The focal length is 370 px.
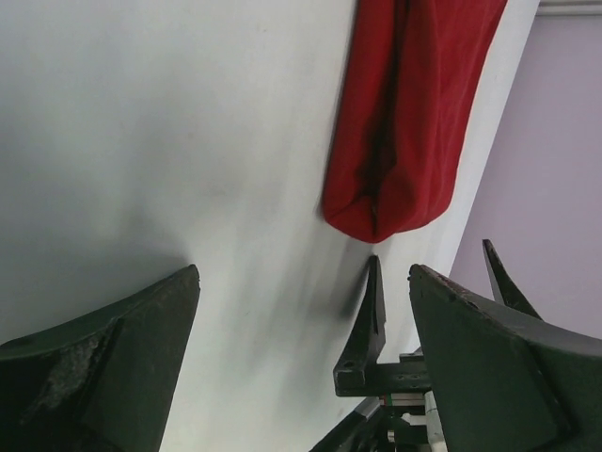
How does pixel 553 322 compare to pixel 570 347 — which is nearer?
pixel 570 347

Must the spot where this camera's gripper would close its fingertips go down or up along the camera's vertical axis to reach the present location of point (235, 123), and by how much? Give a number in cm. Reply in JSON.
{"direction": "up", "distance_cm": 5.8}

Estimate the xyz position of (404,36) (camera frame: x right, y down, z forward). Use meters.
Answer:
(0.055, -0.100, 0.195)

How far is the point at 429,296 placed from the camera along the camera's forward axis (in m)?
0.123

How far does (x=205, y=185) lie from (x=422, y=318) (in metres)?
0.096

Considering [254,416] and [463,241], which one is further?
[463,241]

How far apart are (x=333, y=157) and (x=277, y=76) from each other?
2.65 inches

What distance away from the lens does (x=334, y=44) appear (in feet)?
0.604

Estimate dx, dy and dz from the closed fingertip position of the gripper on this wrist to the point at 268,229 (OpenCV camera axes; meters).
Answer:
(-0.016, -0.015, 0.037)

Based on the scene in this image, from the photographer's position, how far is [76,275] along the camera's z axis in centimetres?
11.2

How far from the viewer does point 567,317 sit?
26.02 inches

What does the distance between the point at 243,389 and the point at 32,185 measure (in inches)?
6.33

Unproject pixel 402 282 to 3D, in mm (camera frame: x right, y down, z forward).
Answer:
(117, 70, 430)

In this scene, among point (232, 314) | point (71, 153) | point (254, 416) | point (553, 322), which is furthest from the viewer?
point (553, 322)

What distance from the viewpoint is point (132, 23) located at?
0.341 feet

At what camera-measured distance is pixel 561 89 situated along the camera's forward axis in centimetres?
67.8

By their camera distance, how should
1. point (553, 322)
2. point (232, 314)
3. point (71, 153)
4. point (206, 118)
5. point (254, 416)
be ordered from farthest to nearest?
1. point (553, 322)
2. point (254, 416)
3. point (232, 314)
4. point (206, 118)
5. point (71, 153)

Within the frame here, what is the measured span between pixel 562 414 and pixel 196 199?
12.5 centimetres

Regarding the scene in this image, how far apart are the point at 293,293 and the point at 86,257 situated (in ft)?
0.433

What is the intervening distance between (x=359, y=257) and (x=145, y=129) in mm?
210

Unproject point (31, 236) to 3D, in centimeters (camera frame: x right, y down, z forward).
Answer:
(-7.4, 0.4, 9.9)

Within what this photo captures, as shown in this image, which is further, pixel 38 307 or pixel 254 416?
pixel 254 416

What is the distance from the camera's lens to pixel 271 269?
0.651 ft

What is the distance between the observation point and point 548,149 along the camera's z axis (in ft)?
2.246

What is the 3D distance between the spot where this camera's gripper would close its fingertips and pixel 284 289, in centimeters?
7.0

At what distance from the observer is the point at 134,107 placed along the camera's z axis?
112 millimetres

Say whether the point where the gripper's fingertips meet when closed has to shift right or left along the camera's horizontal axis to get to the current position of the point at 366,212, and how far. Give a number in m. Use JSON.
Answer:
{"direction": "right", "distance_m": 0.040}
